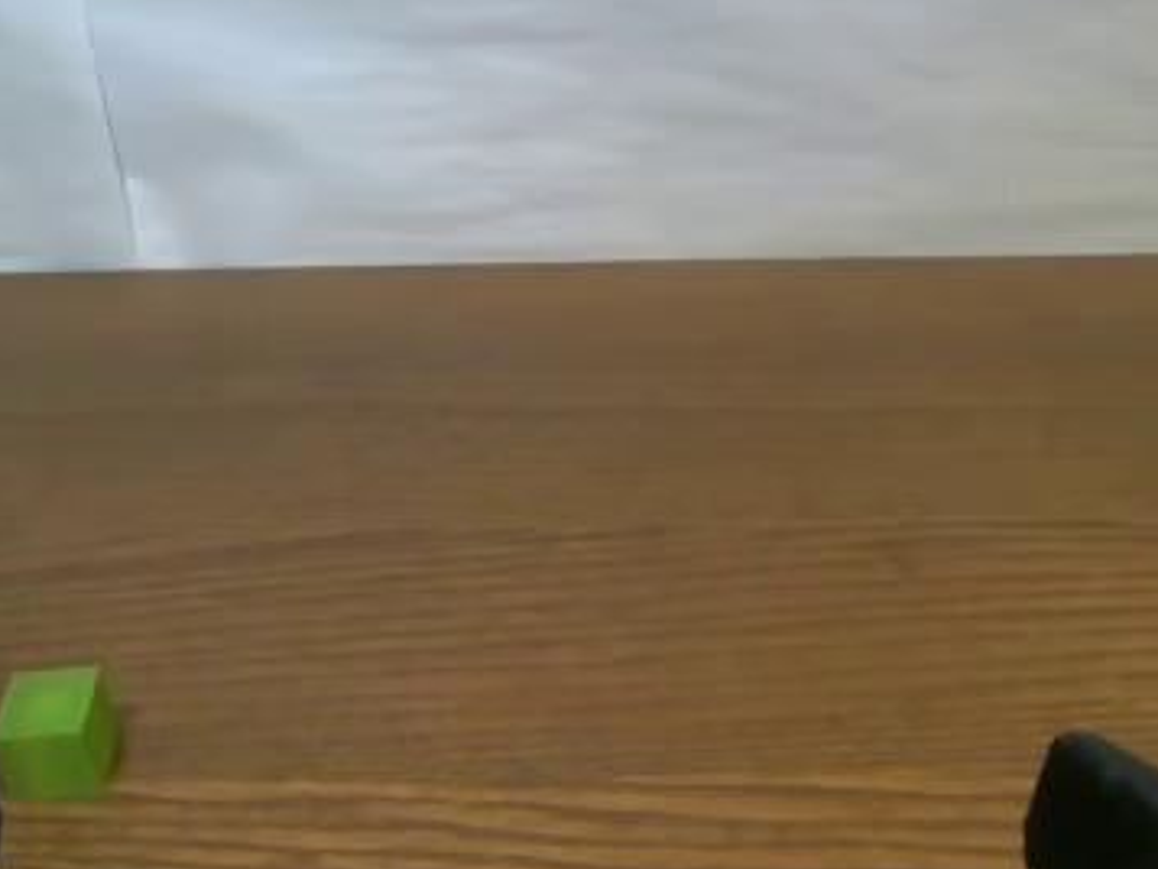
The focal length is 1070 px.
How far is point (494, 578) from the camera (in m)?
0.39
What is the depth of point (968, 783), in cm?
30.6
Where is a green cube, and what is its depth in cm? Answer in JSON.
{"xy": [60, 724], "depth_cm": 29.7}
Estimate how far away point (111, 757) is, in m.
0.32
